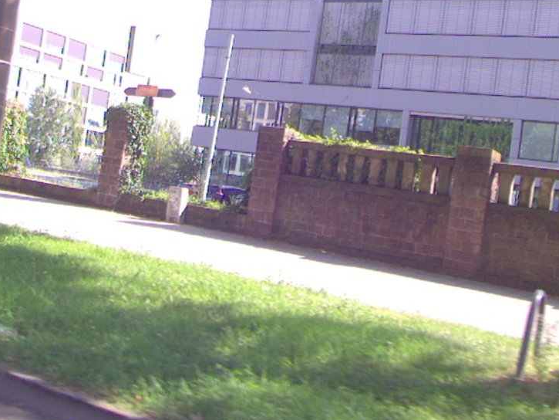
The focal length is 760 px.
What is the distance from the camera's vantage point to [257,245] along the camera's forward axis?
52.0 ft

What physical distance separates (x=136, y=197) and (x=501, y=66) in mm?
35835

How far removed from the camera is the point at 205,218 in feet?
59.7

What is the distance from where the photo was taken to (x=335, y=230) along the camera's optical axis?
16702 millimetres

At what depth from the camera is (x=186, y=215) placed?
18.5m

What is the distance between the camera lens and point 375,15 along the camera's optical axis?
53840 millimetres

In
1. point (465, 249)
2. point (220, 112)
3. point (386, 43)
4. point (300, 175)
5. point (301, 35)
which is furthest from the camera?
point (301, 35)

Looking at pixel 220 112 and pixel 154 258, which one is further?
pixel 220 112

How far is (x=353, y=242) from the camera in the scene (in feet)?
54.2

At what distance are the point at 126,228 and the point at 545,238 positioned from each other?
8.21 meters

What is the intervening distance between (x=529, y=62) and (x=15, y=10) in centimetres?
4395

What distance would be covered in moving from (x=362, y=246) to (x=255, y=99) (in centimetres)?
4314

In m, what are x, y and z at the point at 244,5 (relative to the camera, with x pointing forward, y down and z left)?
(58.95, -15.42, 2.77)

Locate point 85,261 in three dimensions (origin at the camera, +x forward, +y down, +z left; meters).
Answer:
(9.66, 0.62, 2.46)

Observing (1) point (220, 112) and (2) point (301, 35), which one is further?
(2) point (301, 35)

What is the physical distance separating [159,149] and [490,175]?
65354 millimetres

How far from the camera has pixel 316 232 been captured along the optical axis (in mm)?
16941

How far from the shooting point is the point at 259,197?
57.6 ft

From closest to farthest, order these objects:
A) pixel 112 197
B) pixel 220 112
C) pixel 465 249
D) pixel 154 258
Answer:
pixel 154 258
pixel 465 249
pixel 112 197
pixel 220 112

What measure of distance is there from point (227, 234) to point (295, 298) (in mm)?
8029

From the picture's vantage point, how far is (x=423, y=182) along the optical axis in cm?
1601

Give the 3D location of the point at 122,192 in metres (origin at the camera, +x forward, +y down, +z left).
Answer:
(19.54, -0.43, 4.05)

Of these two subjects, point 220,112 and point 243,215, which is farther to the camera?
point 220,112
